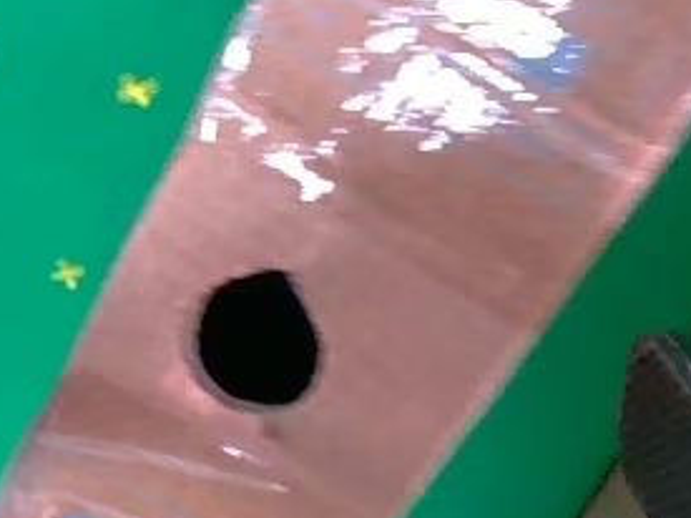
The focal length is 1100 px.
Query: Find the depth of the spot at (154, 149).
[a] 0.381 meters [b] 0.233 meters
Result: a
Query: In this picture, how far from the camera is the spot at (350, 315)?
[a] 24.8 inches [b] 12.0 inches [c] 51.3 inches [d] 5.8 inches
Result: d
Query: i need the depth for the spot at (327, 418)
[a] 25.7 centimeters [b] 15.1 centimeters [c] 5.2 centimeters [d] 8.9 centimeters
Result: b
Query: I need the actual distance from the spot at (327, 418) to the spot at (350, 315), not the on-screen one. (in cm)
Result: 1.5 centimeters.
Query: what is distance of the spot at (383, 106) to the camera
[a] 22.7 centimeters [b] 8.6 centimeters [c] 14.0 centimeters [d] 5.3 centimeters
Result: c
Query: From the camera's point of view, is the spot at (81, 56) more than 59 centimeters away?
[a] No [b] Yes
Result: a
